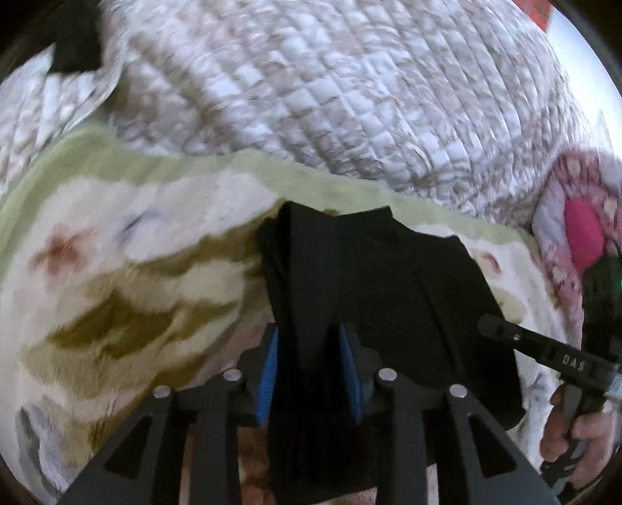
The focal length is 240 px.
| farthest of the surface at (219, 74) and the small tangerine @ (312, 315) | small tangerine not visible |
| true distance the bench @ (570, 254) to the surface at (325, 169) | bench not found |
| distance from camera to the black pants @ (373, 295) | 16 cm |
| depth reading for the surface at (261, 237) | 18 cm |
| camera-nearest of the floral blanket @ (128, 272) and the surface at (308, 106) | the floral blanket @ (128, 272) |
